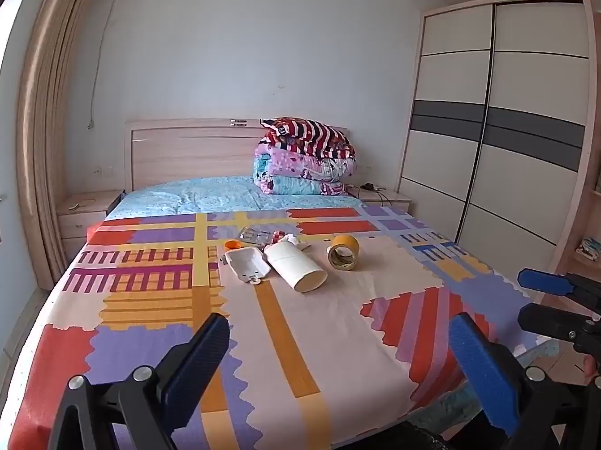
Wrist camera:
> How wide is the white tray, so I know how far to open the claw? Report lengths in cm.
Just about 5.4 cm.
> Which one is closer up, the white tray or the foil scraps?
The white tray is closer to the camera.
> Depth estimate for the white tube, please. Report lengths in cm.
Its depth is about 38.5 cm.
